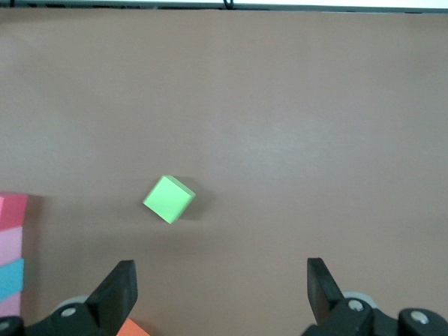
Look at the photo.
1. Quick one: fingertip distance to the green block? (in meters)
approximately 0.352 metres
